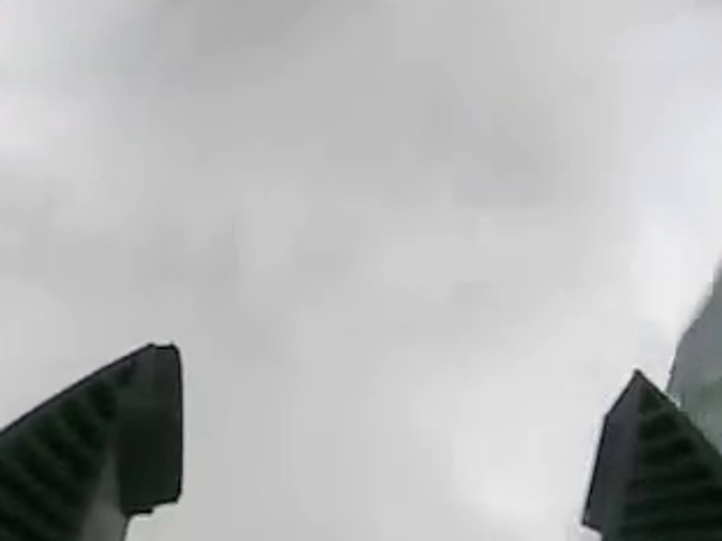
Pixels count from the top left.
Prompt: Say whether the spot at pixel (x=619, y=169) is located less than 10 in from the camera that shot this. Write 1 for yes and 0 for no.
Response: 1

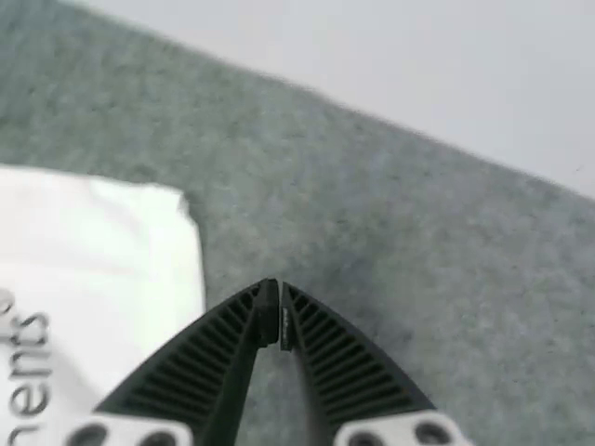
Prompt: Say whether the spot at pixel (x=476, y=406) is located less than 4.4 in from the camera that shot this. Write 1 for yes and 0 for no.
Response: 0

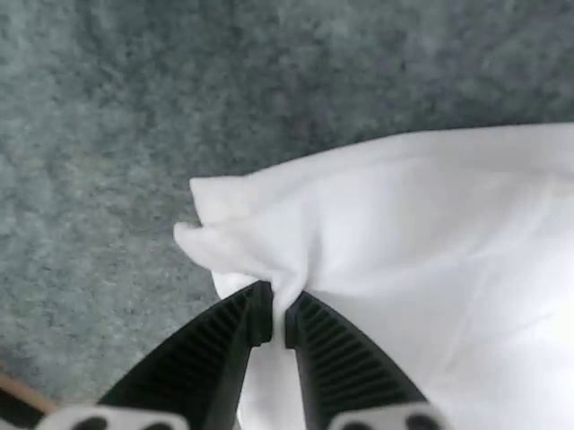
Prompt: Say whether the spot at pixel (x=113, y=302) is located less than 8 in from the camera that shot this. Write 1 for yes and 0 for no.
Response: 1

